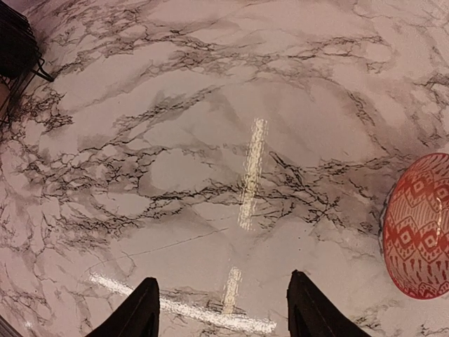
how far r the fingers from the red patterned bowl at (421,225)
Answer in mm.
approx 117 mm
